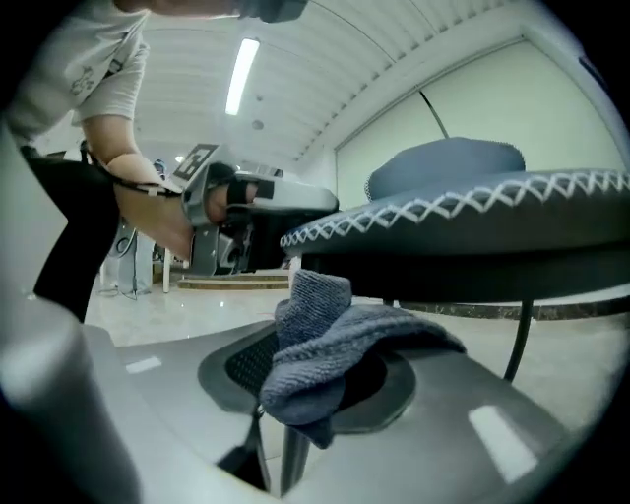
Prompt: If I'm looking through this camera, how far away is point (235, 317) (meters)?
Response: The camera is separated from point (235, 317) by 0.958 meters.

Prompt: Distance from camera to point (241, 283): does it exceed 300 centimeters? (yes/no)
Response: No

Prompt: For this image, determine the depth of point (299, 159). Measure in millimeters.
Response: Point (299, 159) sits 3402 millimeters from the camera.

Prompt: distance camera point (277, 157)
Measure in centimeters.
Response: Relative to the camera, point (277, 157) sits at a depth of 324.8 centimeters.

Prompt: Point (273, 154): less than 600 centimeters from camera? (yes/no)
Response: Yes

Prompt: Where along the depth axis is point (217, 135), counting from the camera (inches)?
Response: Point (217, 135) has a depth from the camera of 90.6 inches.

